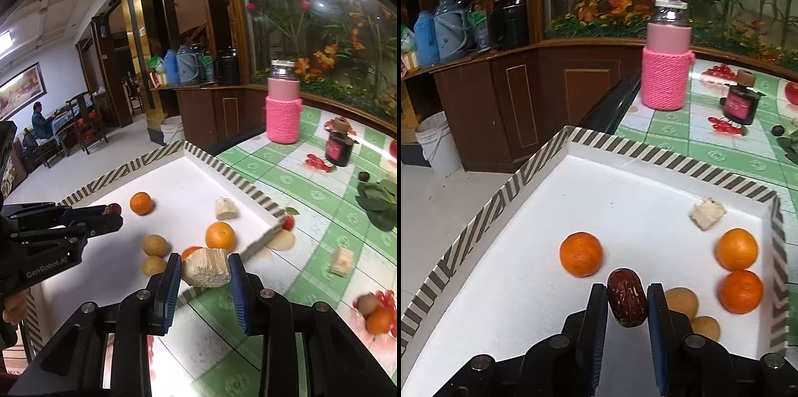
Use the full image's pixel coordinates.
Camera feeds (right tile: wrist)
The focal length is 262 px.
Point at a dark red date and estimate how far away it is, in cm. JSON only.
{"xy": [627, 303], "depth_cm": 11.0}
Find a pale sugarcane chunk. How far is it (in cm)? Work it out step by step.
Position in the image: (707, 213)
Opposite edges: (694, 224), (718, 202)
Size in the image = √((718 − 694)² + (224 − 202)²) = 33 px
Physical size ≈ 2.8 cm
Depth = focal length × physical size / size in the image = 262 × 2.8 / 33 = 22.2 cm
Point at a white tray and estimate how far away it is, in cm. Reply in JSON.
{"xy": [639, 149], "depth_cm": 24.2}
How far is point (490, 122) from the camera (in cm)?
117.6
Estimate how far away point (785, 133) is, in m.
0.385
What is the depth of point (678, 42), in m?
0.309
